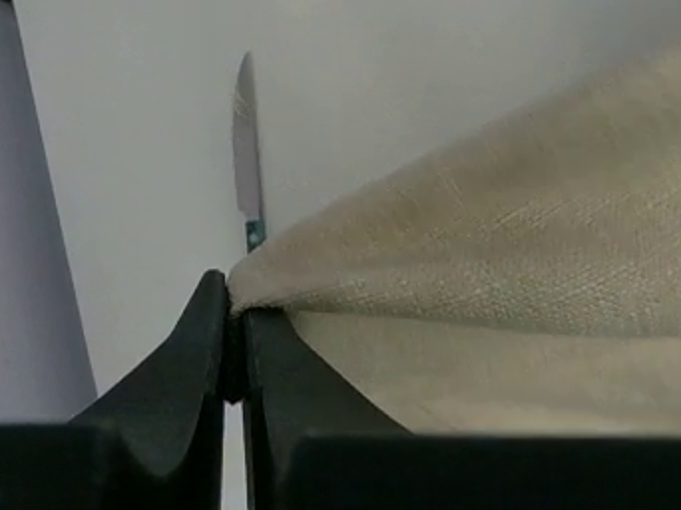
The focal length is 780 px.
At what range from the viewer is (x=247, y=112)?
0.548 metres

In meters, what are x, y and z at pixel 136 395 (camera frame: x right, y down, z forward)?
(-0.023, 0.016, 0.088)

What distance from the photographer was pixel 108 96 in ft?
1.922

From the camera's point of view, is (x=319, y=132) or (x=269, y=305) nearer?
(x=269, y=305)

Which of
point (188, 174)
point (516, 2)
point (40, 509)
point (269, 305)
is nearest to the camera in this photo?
point (40, 509)

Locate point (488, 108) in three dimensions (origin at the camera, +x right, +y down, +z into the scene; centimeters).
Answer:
(9.2, -9.2, 49.8)

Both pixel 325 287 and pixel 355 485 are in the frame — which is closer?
pixel 355 485

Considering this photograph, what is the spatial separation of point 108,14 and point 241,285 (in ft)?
1.701

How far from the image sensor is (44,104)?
0.605 m

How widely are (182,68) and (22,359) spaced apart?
247 mm

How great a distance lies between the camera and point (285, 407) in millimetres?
87

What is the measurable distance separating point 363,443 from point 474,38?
1.628 ft

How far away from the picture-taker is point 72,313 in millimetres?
611

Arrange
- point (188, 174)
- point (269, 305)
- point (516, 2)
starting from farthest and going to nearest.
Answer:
point (188, 174) → point (516, 2) → point (269, 305)

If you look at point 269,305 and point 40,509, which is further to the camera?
point 269,305

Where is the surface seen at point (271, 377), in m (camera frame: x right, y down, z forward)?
(-0.008, 0.015, 0.096)

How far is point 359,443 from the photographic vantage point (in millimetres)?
36

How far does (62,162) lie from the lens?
59.7cm

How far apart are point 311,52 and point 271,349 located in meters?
0.456

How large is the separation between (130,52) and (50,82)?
77mm

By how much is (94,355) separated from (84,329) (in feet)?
0.071

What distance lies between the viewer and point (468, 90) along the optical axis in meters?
0.503

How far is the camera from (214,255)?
0.554 m
